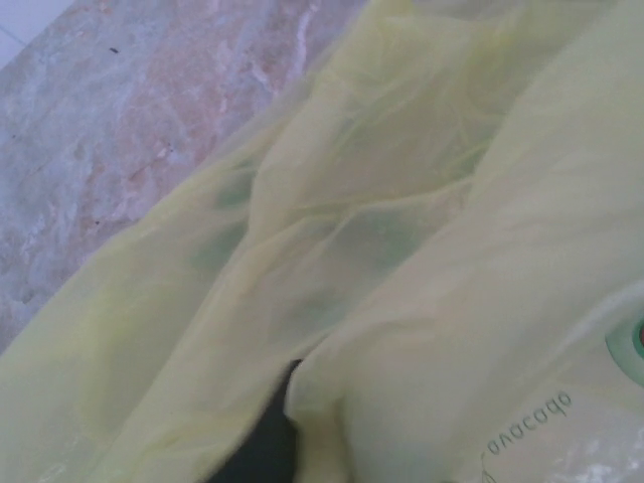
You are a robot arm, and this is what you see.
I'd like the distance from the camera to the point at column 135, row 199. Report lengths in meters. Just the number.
0.268
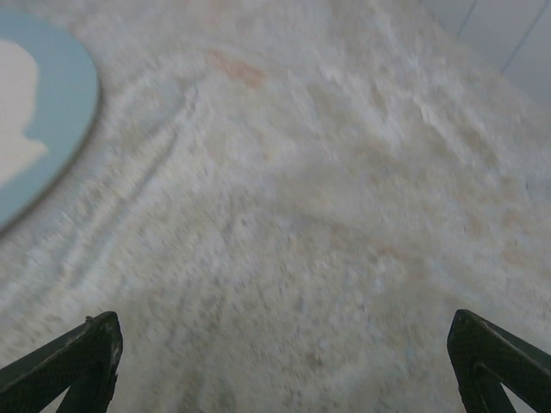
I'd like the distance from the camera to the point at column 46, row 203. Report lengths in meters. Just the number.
0.147
